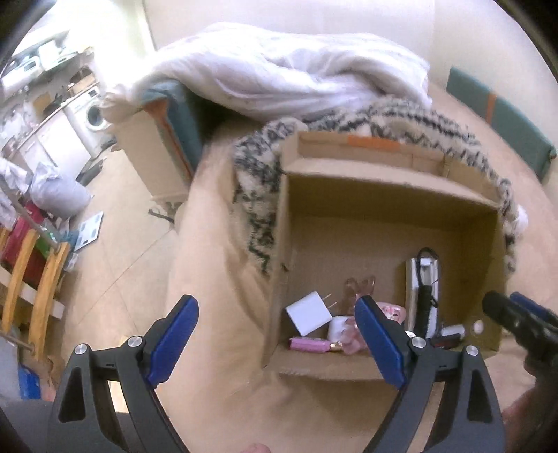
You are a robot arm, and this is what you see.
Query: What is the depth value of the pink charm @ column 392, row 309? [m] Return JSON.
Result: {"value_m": 0.231}
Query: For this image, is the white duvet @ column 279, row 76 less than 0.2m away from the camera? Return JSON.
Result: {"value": false}
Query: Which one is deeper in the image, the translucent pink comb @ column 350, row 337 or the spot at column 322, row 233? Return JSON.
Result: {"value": "spot at column 322, row 233"}
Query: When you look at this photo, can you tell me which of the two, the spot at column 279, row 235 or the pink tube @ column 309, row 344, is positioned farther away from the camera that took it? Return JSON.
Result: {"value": "pink tube @ column 309, row 344"}
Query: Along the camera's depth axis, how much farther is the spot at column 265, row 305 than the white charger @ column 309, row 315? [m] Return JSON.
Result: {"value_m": 0.039}
